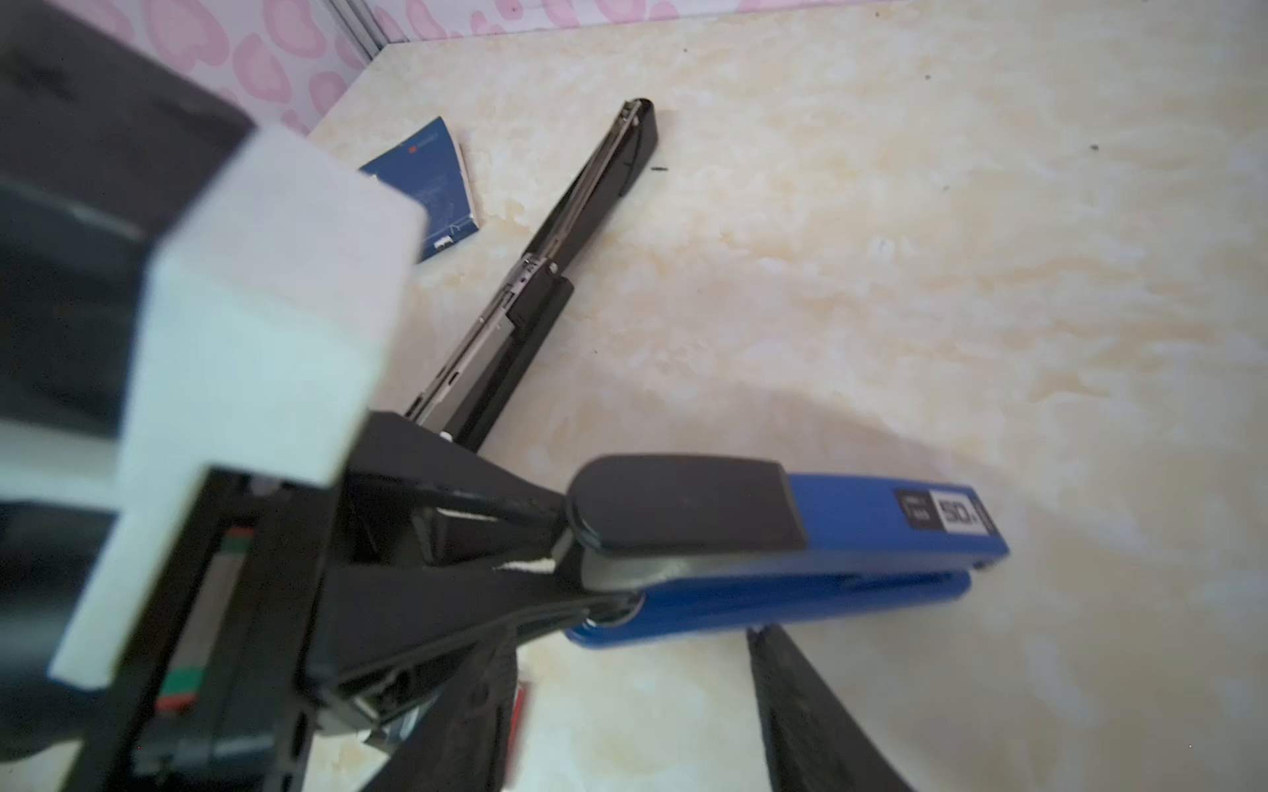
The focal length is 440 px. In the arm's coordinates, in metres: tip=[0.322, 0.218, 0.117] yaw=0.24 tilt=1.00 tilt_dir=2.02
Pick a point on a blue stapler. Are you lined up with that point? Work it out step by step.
Blue stapler: at (857, 549)
Going straight down, the gripper lands at: (707, 651)
Error right in the image: about 0.056 m
Error up in the image: about 0.023 m
Image right, in the arm's axes = (cos(yaw), sin(yaw)) = (cos(0.24), sin(0.24)) = (0.971, 0.238)
Image up, in the arm's axes = (-sin(yaw), cos(yaw)) = (-0.238, 0.971)
Move = error right * image right + error up * image up = 0.056 * (0.971, 0.238) + 0.023 * (-0.238, 0.971) = (0.049, 0.036) m
New position = tip + move = (0.322, 0.218) + (0.049, 0.036) = (0.371, 0.254) m
Length of the move = sqrt(0.049^2 + 0.036^2) = 0.061 m
Lined up (within 0.02 m)? 0.061 >= 0.02, so no
